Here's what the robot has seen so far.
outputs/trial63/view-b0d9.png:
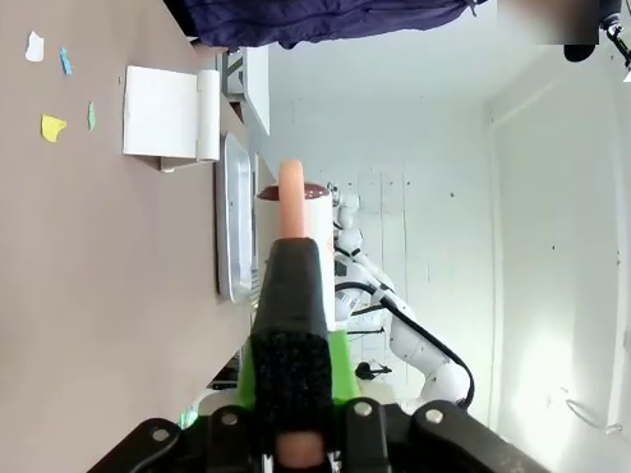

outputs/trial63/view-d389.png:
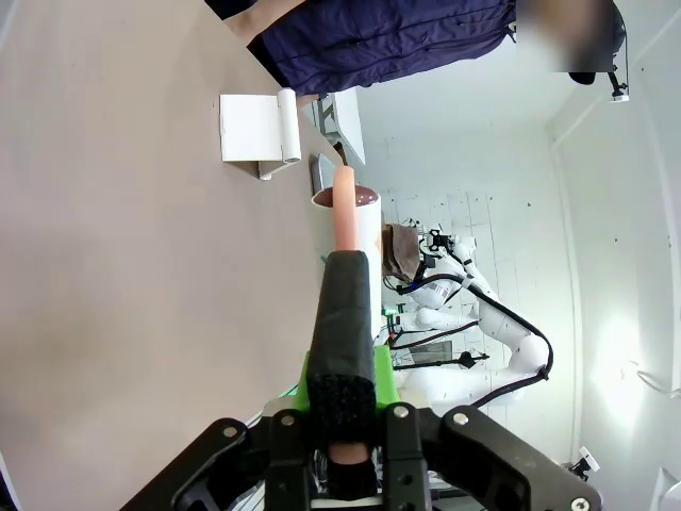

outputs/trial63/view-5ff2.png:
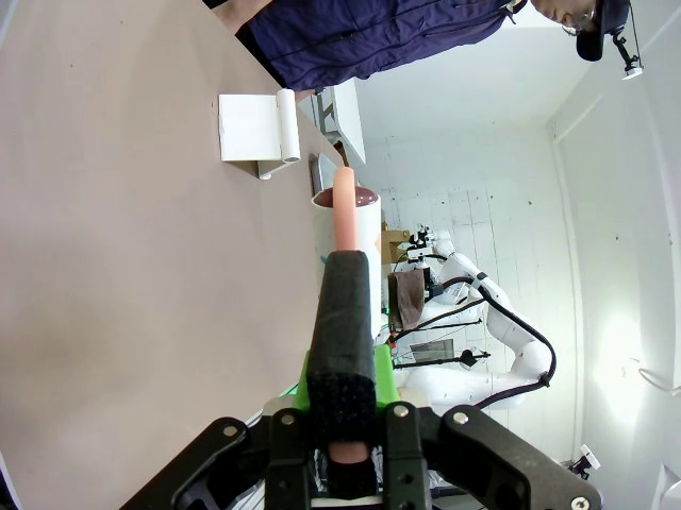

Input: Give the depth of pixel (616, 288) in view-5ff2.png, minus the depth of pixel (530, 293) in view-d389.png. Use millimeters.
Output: -1244 mm
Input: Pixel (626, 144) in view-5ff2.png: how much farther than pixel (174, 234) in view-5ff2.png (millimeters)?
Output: around 1650 mm
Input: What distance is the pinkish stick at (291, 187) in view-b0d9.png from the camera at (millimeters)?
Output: around 174 mm
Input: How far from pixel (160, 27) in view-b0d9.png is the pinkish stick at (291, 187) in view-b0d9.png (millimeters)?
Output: around 517 mm
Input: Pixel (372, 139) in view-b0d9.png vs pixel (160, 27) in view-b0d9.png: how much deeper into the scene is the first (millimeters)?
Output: around 3650 mm
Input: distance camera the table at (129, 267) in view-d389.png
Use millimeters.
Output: around 306 mm
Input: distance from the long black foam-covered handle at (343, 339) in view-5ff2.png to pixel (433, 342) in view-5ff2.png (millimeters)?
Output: around 3156 mm
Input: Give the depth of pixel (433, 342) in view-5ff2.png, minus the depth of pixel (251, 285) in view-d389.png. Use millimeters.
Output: 2587 mm
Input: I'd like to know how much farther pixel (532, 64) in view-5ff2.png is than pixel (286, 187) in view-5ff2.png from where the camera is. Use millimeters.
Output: around 1817 mm
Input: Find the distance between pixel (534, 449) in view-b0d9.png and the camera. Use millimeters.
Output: around 2818 mm
